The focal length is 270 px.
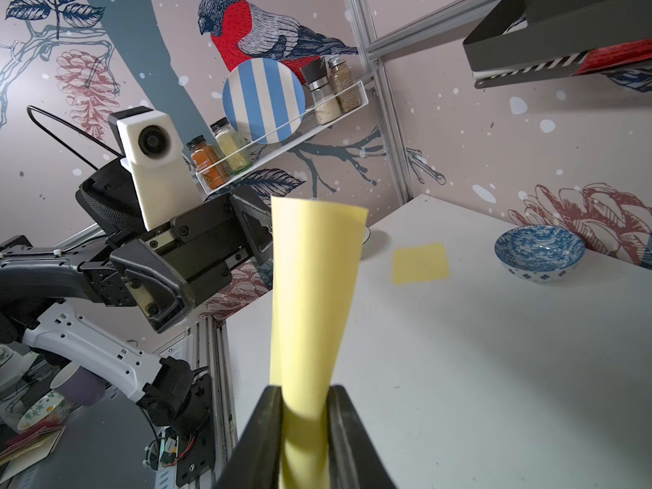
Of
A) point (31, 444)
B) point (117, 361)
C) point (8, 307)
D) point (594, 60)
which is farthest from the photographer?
point (31, 444)

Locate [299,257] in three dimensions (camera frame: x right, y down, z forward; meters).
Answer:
(-0.008, 0.004, 0.083)

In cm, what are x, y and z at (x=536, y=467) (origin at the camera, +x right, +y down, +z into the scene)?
(23.9, 23.9, 33.9)

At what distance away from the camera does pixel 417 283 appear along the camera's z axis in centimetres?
62.0

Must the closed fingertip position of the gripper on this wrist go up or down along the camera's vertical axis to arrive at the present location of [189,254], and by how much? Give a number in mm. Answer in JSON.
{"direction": "up", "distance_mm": 42}

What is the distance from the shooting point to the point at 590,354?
0.409 metres

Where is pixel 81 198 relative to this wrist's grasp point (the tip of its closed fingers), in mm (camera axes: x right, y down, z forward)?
(-234, -92, 155)

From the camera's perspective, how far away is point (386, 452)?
1.299 ft

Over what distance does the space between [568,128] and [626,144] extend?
0.077 meters

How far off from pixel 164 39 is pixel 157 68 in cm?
5.8

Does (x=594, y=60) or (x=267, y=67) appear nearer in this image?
(x=594, y=60)

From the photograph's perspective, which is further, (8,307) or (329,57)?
(329,57)

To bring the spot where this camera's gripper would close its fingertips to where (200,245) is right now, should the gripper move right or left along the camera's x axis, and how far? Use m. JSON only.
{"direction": "left", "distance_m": 0.099}

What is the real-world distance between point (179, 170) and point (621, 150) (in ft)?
2.024

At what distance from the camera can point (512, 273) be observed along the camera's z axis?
0.552m

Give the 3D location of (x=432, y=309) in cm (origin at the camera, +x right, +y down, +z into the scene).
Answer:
(20.4, 11.6, 55.4)

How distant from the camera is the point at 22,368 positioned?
3.191 ft

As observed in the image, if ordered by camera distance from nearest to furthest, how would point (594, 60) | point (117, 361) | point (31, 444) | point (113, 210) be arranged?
point (113, 210) → point (594, 60) → point (117, 361) → point (31, 444)

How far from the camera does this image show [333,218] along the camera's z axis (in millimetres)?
82

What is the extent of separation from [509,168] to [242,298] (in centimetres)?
75.2

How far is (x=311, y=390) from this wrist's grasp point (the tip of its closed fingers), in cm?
1.4

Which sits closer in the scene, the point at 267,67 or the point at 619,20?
the point at 619,20

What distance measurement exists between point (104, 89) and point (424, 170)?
83.3cm

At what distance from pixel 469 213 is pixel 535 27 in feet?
1.570

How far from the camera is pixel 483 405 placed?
15.87 inches

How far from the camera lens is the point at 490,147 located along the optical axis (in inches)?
24.90

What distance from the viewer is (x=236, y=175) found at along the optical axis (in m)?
0.625
